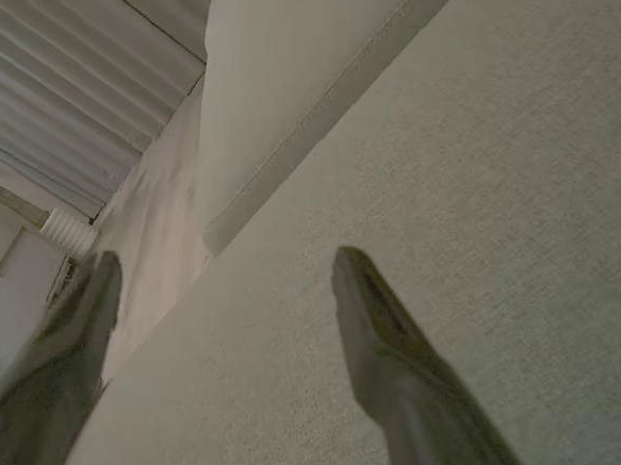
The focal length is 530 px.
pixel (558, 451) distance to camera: 6.7 in.
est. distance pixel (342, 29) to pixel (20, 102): 148.8 in.
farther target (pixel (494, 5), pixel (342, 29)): Pixel (342, 29).
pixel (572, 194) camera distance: 8.4 in.
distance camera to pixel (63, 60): 138.6 in.
